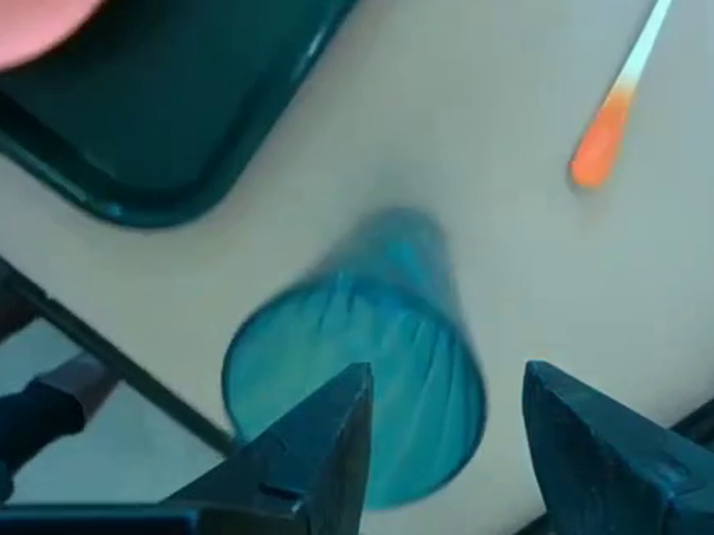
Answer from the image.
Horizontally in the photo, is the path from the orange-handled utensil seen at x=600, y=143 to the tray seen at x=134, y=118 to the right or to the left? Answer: Left.
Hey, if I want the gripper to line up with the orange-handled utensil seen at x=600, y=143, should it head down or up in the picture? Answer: Up.
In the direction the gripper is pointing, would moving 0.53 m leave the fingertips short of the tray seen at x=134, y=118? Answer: No.
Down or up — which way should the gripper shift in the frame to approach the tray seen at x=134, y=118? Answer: Up.
